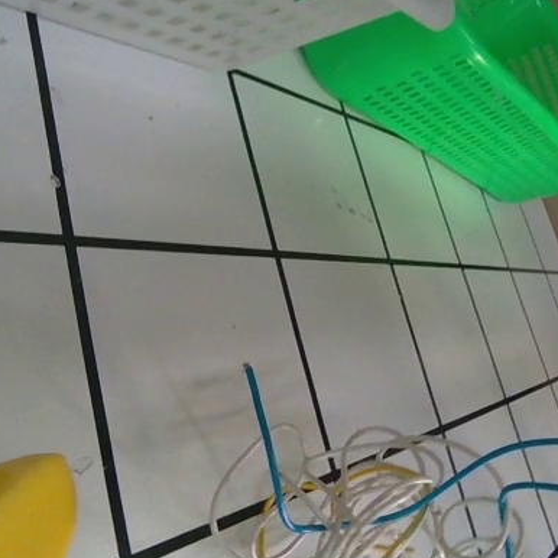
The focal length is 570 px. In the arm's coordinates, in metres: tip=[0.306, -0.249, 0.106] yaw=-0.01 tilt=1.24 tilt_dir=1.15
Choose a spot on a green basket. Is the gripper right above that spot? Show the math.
Green basket: at (450, 88)
Spot straight below the gripper: (41, 544)
Error right in the image ≈ 0.141 m
Error up in the image ≈ 0.253 m
Image right, in the arm's axes = (cos(yaw), sin(yaw)) = (cos(-0.01), sin(-0.01)) = (1.000, -0.010)
Image up, in the arm's axes = (-sin(yaw), cos(yaw)) = (0.010, 1.000)
Move = error right × image right + error up × image up = 0.141 × (1.000, -0.010) + 0.253 × (0.010, 1.000) = (0.144, 0.252) m
Target = tip + move = (0.306, -0.249) + (0.144, 0.252) = (0.450, 0.003) m
Distance to move = √(0.144² + 0.252²) = 0.290 m
Lined up (within 0.02 m)? 0.290 ≥ 0.02, so no
